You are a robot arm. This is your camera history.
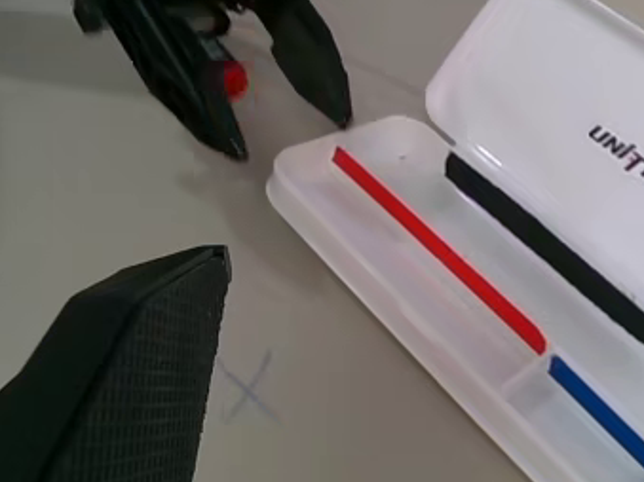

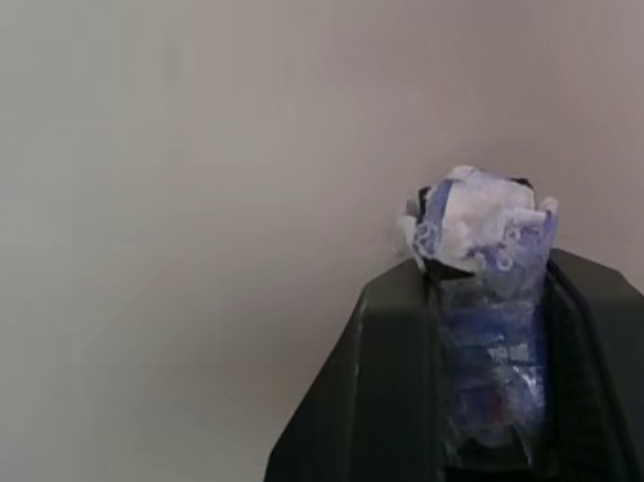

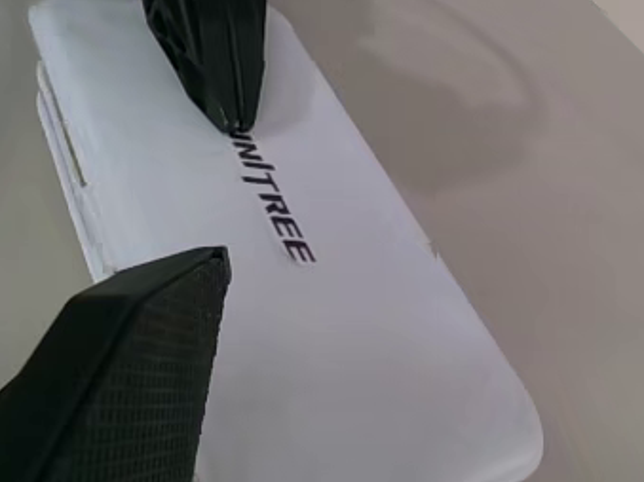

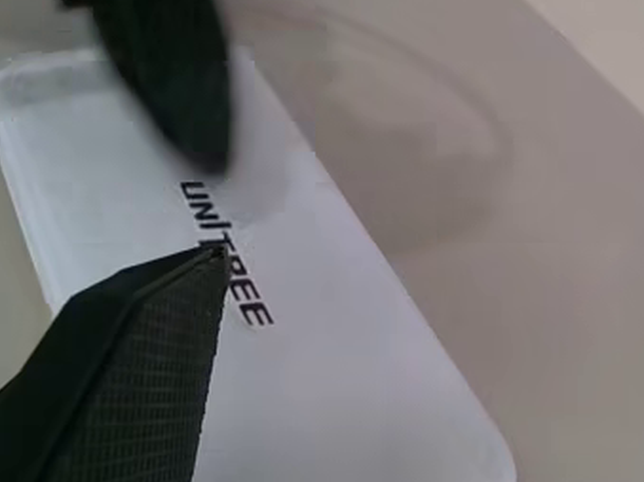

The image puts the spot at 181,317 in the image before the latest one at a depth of 3.4 inches.
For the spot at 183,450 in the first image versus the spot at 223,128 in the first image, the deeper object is the spot at 223,128 in the first image.
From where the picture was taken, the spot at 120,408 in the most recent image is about 2.8 inches away.
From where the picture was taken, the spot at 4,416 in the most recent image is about 2.6 inches away.
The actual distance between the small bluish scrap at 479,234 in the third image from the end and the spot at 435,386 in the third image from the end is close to 0.9 inches.
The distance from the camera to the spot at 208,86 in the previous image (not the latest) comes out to 8.9 inches.
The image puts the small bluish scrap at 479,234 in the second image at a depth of 3.3 inches.
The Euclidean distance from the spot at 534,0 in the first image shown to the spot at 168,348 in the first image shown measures 9.8 inches.
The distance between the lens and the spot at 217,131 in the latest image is 8.4 inches.
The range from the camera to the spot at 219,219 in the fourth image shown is 8.9 inches.
